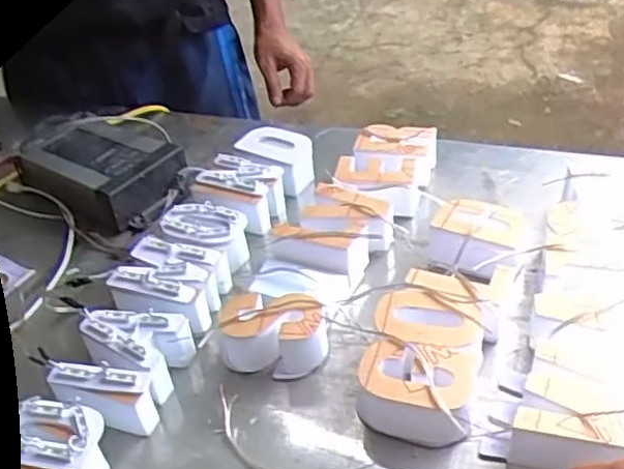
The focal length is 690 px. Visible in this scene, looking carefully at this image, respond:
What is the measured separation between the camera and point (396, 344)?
0.532 m

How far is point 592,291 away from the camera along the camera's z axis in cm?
55.9

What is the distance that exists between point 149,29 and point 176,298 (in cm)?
45.7

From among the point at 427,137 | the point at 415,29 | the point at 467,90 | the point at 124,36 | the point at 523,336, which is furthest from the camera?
the point at 415,29

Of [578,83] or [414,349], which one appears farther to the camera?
[578,83]

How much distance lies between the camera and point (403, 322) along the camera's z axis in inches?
21.51

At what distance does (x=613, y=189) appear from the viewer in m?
0.665

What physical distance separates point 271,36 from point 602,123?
1.657 meters

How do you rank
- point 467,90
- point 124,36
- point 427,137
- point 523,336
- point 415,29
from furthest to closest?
point 415,29 → point 467,90 → point 124,36 → point 427,137 → point 523,336

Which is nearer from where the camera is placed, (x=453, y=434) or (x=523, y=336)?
(x=453, y=434)

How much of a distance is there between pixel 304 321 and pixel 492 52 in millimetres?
2421

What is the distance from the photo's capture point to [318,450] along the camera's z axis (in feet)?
1.686

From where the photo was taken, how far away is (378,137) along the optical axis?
0.756 m

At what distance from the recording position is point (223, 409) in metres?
0.542

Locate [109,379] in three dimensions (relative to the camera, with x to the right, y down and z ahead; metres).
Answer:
(-0.155, 0.111, 0.526)

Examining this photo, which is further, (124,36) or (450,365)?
(124,36)

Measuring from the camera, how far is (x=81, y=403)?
52.0 centimetres

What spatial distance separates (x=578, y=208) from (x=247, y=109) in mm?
600

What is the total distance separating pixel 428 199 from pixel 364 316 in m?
0.166

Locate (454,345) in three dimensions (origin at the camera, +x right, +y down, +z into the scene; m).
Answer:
(0.109, 0.085, 0.529)

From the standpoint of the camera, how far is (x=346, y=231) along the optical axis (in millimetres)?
643

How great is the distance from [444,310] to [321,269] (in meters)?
0.132

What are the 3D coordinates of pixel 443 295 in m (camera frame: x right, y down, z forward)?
(0.108, 0.050, 0.568)
